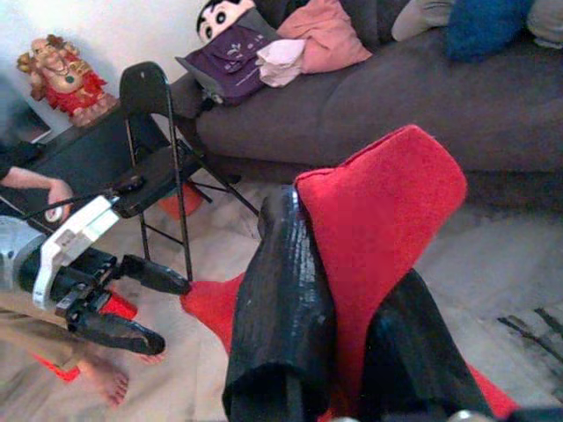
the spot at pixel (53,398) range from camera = 1056 millimeters.
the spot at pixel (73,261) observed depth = 297 millimeters.
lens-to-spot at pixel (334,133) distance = 843 millimeters.
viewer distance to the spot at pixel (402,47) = 840 millimeters.
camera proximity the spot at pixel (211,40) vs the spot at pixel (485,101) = The spot at pixel (485,101).
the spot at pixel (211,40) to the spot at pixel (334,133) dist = 582 millimeters.
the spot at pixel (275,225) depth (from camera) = 66 millimeters.
